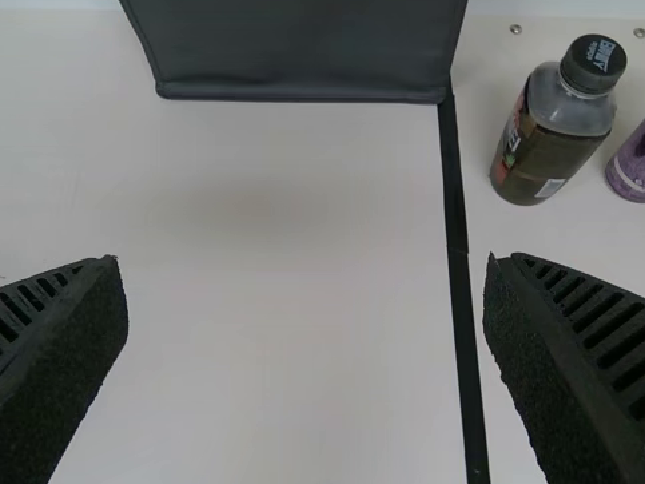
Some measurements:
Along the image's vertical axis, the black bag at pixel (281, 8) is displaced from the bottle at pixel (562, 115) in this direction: up.
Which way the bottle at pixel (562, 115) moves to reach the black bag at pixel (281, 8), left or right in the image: left.
